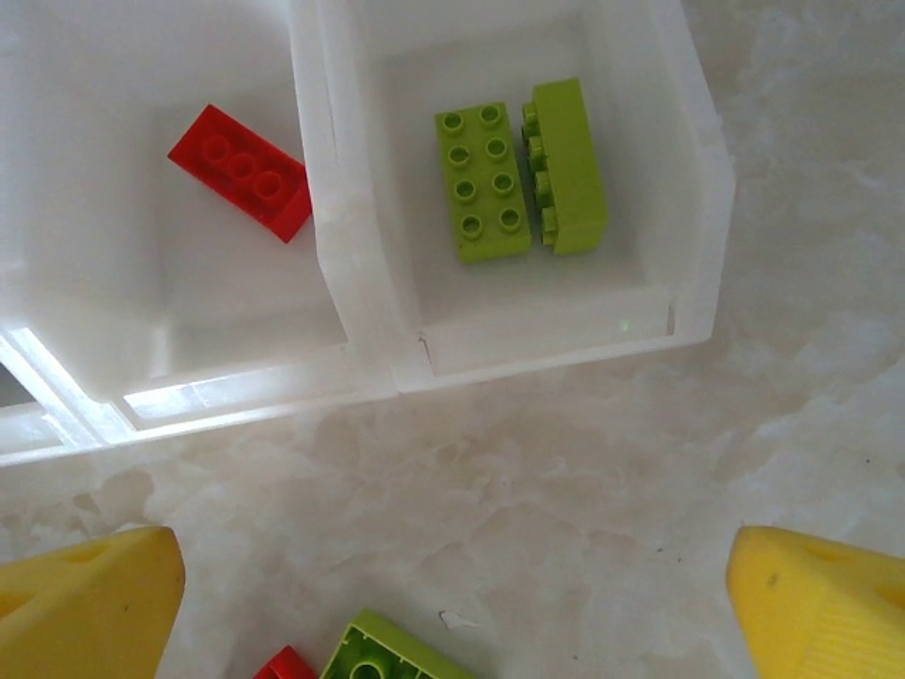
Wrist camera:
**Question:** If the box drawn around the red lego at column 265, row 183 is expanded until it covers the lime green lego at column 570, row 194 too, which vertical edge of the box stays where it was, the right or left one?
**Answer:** left

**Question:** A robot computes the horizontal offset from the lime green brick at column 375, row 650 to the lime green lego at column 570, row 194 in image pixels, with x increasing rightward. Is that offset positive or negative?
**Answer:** positive

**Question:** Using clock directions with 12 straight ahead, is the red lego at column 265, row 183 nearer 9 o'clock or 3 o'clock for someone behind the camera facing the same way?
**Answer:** 9 o'clock

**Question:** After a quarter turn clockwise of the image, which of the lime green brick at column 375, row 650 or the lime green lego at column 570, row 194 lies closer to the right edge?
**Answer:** the lime green lego

